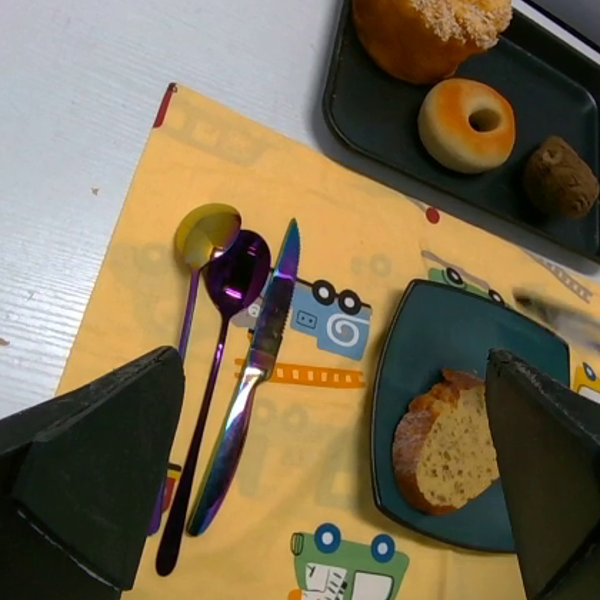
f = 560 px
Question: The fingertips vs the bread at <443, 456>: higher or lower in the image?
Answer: Higher

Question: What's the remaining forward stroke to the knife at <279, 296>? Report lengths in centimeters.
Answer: Around 16.3 cm

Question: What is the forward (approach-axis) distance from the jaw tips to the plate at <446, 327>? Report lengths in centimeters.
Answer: Around 17.3 cm

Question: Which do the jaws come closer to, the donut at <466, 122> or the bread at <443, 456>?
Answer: The bread

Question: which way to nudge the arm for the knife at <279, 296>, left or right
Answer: Left

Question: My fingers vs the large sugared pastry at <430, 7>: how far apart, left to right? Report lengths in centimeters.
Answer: 6.2 cm to the right

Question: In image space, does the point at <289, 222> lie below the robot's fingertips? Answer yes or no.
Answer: No

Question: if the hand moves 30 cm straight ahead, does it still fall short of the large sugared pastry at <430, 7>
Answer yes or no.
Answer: Yes

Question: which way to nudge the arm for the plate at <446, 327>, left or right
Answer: Right

